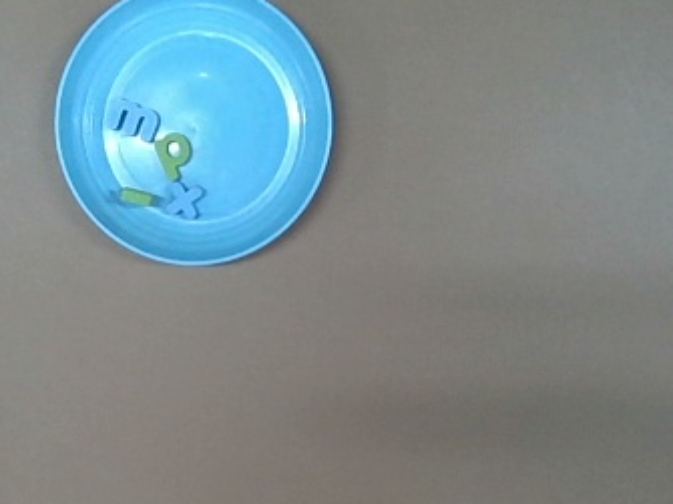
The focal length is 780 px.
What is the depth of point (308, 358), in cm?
60.4
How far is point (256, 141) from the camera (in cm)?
57.4
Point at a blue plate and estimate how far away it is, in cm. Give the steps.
Position in the image: (266, 63)
Edges: (55, 123), (334, 123)
Span in the image = 334 - 55 = 279 px
True span ≈ 20.1 cm
Depth = focal length * true span / span in the image = 780 * 20.1 / 279 = 56.2 cm
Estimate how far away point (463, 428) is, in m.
0.61
